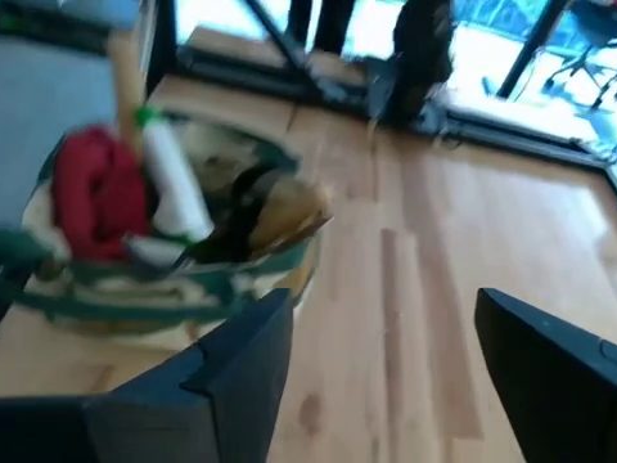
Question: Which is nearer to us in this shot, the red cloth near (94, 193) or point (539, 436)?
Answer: Point (539, 436).

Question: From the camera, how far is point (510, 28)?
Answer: About 302.1 cm.

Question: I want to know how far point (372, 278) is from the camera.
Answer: About 44.0 cm.

